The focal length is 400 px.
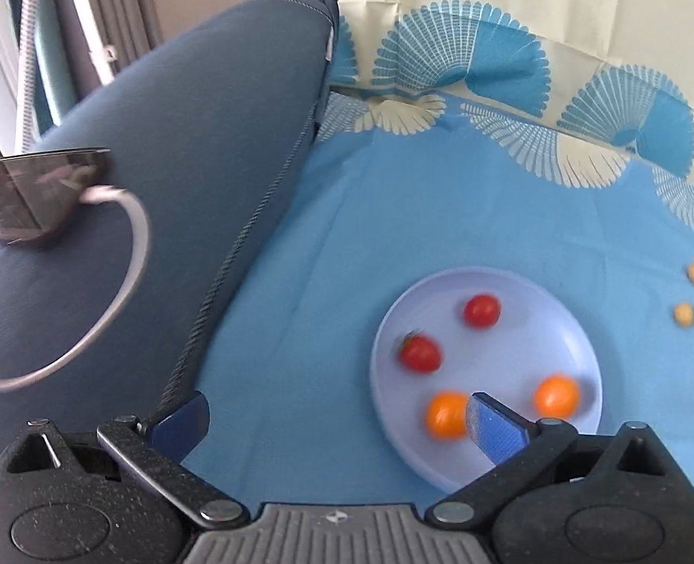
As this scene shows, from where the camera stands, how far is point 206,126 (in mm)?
286

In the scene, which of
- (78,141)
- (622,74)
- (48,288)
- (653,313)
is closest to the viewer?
(48,288)

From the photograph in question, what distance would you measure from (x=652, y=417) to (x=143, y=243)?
425 mm

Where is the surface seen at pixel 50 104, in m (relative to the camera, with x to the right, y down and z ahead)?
(-0.541, -0.337, 0.521)

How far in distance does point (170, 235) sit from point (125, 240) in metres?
0.05

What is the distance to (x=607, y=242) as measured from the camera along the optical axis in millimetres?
398

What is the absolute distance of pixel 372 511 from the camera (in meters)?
0.06

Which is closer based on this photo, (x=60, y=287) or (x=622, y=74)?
(x=60, y=287)

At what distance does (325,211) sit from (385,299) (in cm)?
11.5

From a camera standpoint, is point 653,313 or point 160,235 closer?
point 160,235

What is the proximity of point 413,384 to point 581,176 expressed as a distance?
392 millimetres

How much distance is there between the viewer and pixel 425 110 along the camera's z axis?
521 mm

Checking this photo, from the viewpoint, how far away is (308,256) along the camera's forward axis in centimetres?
35.9

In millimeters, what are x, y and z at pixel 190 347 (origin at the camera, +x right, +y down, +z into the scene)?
(-116, 48, 273)

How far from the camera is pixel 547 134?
19.03 inches

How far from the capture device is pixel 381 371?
0.937 feet

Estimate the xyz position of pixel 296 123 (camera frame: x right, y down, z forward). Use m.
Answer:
(-0.057, -0.181, 0.424)

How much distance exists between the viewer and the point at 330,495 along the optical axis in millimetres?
242

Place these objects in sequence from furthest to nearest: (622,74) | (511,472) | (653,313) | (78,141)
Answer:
1. (622,74)
2. (653,313)
3. (78,141)
4. (511,472)

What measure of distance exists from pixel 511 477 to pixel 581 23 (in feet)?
1.94

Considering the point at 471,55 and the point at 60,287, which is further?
the point at 471,55

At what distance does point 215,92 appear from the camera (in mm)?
306

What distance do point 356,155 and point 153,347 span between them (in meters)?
0.33
